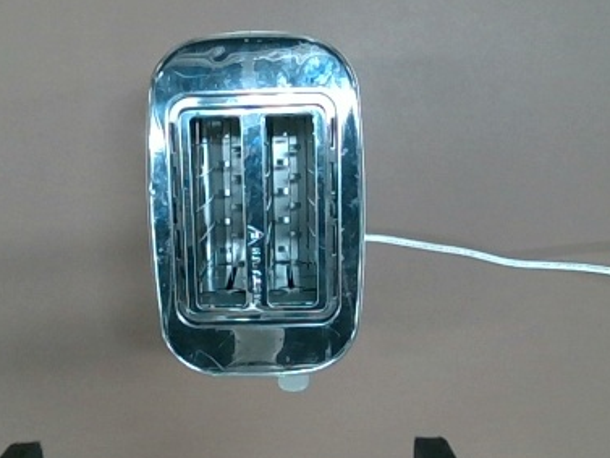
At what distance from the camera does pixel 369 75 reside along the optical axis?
0.611 meters

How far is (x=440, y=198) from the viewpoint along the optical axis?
631 mm

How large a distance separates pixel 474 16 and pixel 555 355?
35.1 centimetres

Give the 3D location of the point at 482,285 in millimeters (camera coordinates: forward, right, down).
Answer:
(645, 180, 57)

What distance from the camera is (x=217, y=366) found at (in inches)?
18.11

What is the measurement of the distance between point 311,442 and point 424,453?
55.4cm

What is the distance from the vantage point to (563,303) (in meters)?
0.652

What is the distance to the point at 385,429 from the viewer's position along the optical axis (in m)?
0.664

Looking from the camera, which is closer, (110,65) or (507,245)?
(110,65)

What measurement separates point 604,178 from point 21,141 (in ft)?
1.903

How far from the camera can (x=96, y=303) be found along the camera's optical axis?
0.633m

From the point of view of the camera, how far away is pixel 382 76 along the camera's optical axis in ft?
2.007

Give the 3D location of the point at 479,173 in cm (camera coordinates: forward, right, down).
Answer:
(62.9, 17.2, -5.5)

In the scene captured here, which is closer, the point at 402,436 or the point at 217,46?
the point at 217,46

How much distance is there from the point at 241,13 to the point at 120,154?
18.1 centimetres

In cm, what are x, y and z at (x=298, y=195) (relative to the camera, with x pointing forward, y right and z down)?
(49.8, -0.6, -2.7)

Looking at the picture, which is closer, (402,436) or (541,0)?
(541,0)

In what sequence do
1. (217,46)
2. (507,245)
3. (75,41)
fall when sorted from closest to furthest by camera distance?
(217,46) < (75,41) < (507,245)

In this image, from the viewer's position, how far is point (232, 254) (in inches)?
18.45

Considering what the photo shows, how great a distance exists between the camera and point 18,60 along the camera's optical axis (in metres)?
0.595

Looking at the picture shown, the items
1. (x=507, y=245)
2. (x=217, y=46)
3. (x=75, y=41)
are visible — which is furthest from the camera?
(x=507, y=245)

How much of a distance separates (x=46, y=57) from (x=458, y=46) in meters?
0.401

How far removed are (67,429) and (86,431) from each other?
0.068 feet
